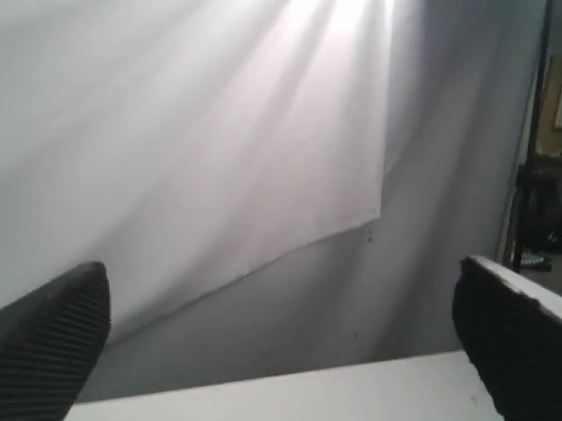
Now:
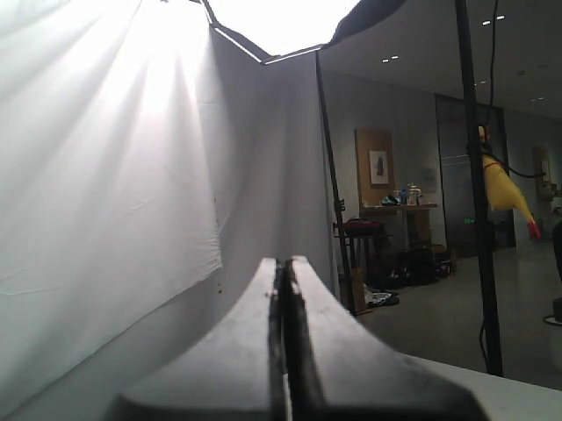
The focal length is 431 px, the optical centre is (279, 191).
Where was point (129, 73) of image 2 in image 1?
out of view
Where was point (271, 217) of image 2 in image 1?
[444, 169]
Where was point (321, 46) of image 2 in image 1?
out of view
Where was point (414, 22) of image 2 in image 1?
out of view
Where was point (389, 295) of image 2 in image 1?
[541, 259]
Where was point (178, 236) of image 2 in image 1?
[340, 176]
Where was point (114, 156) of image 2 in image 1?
[291, 81]
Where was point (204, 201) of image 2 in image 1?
[374, 142]
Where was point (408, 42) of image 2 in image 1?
out of view
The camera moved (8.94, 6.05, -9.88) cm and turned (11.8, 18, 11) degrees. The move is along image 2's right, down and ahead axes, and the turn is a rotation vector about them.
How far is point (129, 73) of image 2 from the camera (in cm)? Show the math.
Match in image 1: out of view, so can't triangulate
Estimated depth: about 99.8 cm
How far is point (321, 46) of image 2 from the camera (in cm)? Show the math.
Match in image 1: out of view, so can't triangulate
Estimated depth: about 91.8 cm
